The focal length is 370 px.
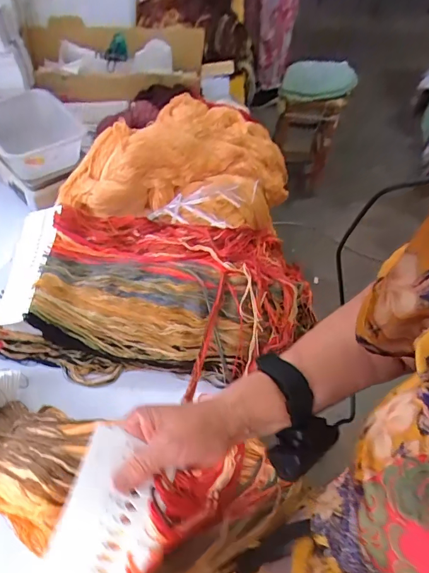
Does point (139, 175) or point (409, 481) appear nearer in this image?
point (409, 481)

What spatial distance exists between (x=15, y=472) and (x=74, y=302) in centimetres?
31.4

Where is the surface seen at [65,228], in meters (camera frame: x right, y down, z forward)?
(-0.298, -0.106, 0.750)

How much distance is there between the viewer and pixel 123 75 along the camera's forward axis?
4.544ft

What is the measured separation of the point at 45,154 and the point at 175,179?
0.306m

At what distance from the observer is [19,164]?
92.9cm

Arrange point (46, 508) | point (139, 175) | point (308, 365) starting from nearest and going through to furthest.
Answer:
point (308, 365), point (46, 508), point (139, 175)

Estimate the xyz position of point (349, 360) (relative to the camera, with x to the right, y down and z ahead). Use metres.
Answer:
(0.118, 0.073, 0.368)

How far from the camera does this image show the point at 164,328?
0.649 meters

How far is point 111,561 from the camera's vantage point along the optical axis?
23.1 cm

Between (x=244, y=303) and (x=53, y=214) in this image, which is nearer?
(x=244, y=303)

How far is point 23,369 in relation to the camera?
622 mm

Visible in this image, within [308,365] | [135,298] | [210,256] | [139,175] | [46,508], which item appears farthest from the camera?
[139,175]

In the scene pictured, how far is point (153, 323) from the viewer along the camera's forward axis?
64.8 centimetres

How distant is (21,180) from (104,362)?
0.582m

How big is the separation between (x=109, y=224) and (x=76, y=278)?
0.535 ft

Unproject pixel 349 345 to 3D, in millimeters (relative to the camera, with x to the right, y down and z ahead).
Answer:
(116, 59, 368)

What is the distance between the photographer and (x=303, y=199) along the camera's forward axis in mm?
2781

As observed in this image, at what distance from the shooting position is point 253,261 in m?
0.747

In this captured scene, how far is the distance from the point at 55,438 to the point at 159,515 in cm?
24.1

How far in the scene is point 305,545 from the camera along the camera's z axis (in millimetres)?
310

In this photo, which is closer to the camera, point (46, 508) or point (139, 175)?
point (46, 508)

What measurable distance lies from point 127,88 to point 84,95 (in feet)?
0.499
